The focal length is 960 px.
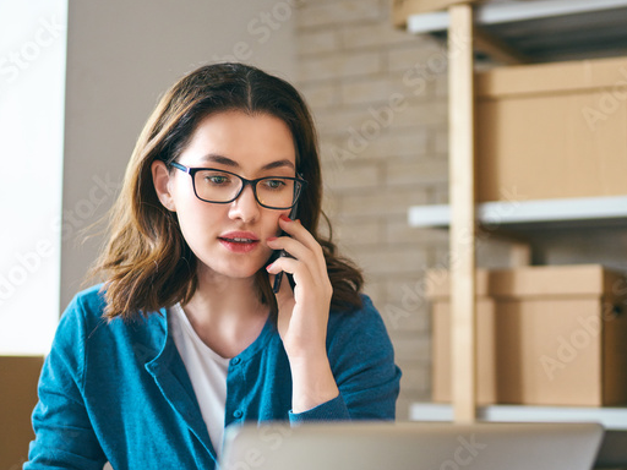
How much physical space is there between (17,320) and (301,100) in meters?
0.97

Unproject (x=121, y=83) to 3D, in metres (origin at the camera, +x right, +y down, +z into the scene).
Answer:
(-0.45, -0.36, 2.30)

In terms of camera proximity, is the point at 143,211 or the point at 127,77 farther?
the point at 127,77

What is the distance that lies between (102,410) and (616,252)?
1.53 metres

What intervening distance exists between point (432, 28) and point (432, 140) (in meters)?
0.49

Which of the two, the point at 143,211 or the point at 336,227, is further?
the point at 336,227

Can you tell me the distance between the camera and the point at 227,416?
1.34 meters

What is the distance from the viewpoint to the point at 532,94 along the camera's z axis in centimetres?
216

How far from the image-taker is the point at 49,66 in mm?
2160

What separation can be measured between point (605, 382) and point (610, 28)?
2.88ft

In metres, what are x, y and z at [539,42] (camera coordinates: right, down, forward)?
(0.57, -0.49, 2.47)

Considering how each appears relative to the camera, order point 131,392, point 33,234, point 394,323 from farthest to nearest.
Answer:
point 394,323 > point 33,234 > point 131,392

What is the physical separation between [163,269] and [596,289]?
1.04m

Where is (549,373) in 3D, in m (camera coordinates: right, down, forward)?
(0.52, 0.31, 2.11)

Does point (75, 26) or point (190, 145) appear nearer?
point (190, 145)

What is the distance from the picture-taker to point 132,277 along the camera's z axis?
143 cm

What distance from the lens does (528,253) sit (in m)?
2.51

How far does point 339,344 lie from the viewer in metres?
1.41

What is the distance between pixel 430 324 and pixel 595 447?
1.95m

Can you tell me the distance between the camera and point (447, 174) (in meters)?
2.68

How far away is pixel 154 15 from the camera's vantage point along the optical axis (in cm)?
240

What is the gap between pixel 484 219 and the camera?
2.18 meters

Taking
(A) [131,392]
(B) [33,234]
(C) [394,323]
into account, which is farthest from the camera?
(C) [394,323]
